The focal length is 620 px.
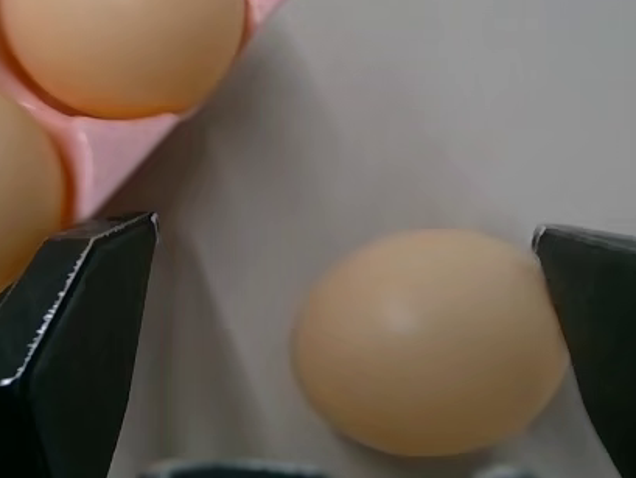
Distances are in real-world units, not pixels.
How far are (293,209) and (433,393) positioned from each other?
48mm

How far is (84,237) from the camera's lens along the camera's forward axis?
0.07 meters

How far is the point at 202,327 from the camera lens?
11.4cm

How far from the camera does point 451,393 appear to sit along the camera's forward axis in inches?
3.60

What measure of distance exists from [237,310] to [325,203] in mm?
28

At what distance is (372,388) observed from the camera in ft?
0.30

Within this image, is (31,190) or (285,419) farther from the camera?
(285,419)

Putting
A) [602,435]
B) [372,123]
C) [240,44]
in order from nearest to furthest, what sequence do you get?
[602,435] < [240,44] < [372,123]

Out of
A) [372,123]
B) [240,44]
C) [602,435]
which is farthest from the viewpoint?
[372,123]

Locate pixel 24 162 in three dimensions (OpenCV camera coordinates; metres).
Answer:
(-0.041, -0.011, 0.084)

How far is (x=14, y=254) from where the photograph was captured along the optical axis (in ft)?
0.28

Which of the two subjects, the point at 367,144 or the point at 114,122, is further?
the point at 367,144

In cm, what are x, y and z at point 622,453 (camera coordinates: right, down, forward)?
(3.8, 2.7, 7.8)

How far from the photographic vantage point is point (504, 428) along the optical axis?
97mm

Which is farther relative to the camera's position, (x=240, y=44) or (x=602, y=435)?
(x=240, y=44)

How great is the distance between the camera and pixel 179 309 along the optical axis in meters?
0.11

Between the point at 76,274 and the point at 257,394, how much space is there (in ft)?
0.18

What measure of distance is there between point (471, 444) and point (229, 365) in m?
0.04

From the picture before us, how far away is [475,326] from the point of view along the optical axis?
3.63 inches

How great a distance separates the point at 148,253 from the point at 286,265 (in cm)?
3.4

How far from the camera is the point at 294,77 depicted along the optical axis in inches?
5.16

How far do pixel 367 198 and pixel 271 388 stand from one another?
42 mm

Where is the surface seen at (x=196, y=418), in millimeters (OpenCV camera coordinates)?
(-21, 31, 110)
